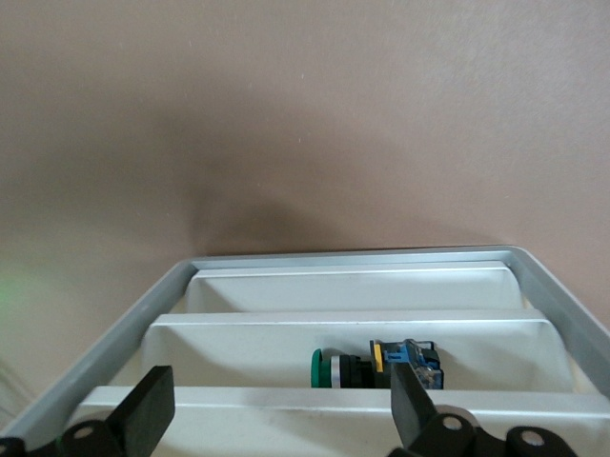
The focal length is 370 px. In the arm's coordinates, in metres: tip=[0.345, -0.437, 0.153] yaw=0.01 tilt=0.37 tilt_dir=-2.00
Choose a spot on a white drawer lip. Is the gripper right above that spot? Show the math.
White drawer lip: at (287, 404)
Where the gripper would land: (325, 228)
Gap right in the image ≈ -0.001 m
Gap up in the image ≈ -0.023 m
Image right, in the arm's axes = (cos(yaw), sin(yaw)) = (cos(0.01), sin(0.01)) = (1.000, 0.010)
Image up, in the arm's axes = (-sin(yaw), cos(yaw)) = (-0.010, 1.000)
Move = gap right × image right + gap up × image up = -0.001 × (1.000, 0.010) + (-0.023) × (-0.010, 1.000) = (-0.001, -0.023) m
Target = tip + move = (0.345, -0.437) + (-0.001, -0.023) = (0.344, -0.460) m
Length of the move = √((-0.001)² + (-0.023)²) = 0.023 m
Lined up (within 0.02 m)? 0.023 ≥ 0.02, so no
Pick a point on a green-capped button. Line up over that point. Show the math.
Green-capped button: at (373, 366)
Where the gripper would land: (325, 228)
Gap right in the image ≈ 0.041 m
Gap up in the image ≈ -0.037 m
Image right, in the arm's axes = (cos(yaw), sin(yaw)) = (cos(0.01), sin(0.01)) = (1.000, 0.010)
Image up, in the arm's axes = (-sin(yaw), cos(yaw)) = (-0.010, 1.000)
Move = gap right × image right + gap up × image up = 0.041 × (1.000, 0.010) + (-0.037) × (-0.010, 1.000) = (0.041, -0.037) m
Target = tip + move = (0.345, -0.437) + (0.041, -0.037) = (0.386, -0.474) m
Length of the move = √(0.041² + (-0.037)²) = 0.055 m
Lined up already (within 0.02 m)? 0.055 ≥ 0.02, so no
